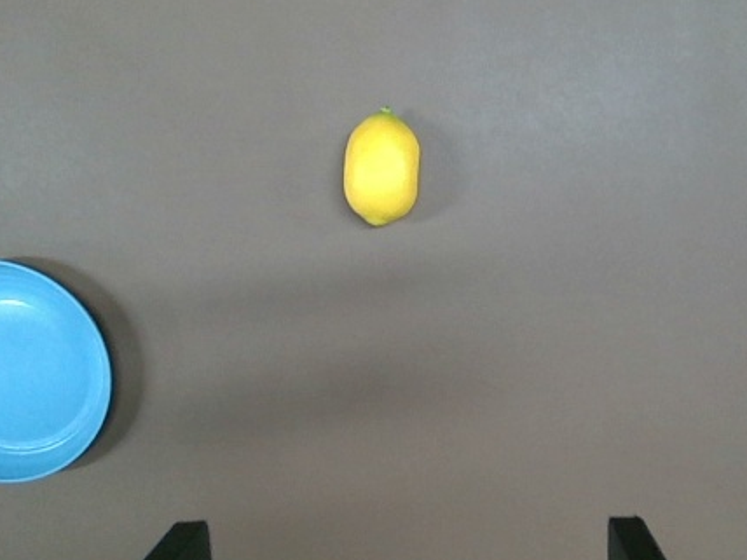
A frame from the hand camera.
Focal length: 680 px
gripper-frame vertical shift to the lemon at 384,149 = up 0.12 m
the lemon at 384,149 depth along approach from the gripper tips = 0.36 m
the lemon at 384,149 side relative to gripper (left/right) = left
